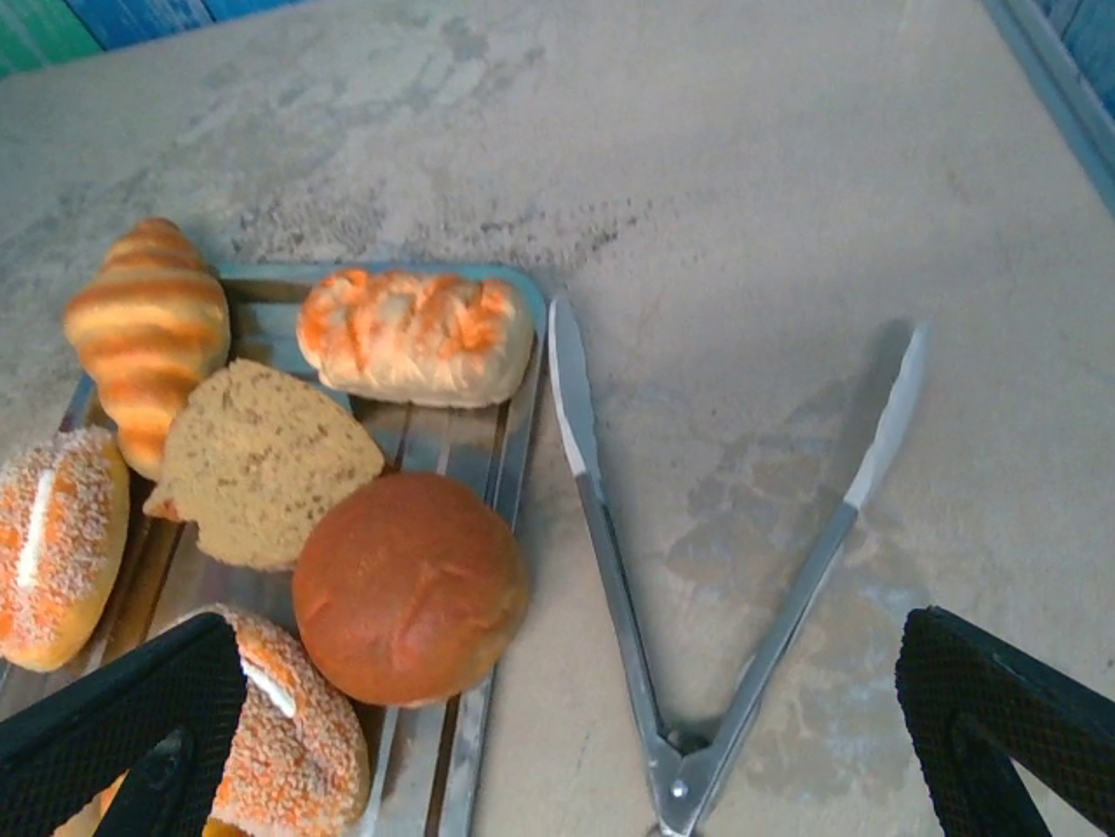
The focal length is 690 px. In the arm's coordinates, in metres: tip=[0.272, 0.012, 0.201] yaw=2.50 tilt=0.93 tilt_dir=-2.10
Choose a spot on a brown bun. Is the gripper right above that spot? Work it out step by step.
Brown bun: pixel (412, 593)
Going straight down, the gripper lands at: (649, 703)
Offset right in the image ≈ -0.081 m
Offset up in the image ≈ 0.036 m
Image right, in the arm's axes = (cos(yaw), sin(yaw)) = (cos(2.50), sin(2.50)) = (-0.801, 0.598)
Image up, in the arm's axes = (-sin(yaw), cos(yaw)) = (-0.598, -0.801)
Move = offset right × image right + offset up × image up = -0.081 × (-0.801, 0.598) + 0.036 × (-0.598, -0.801) = (0.043, -0.077) m
Target = tip + move = (0.272, 0.012) + (0.043, -0.077) = (0.315, -0.065) m
Length of the move = √(0.043² + (-0.077)²) = 0.088 m
Lined up (within 0.02 m)? 0.088 ≥ 0.02, so no
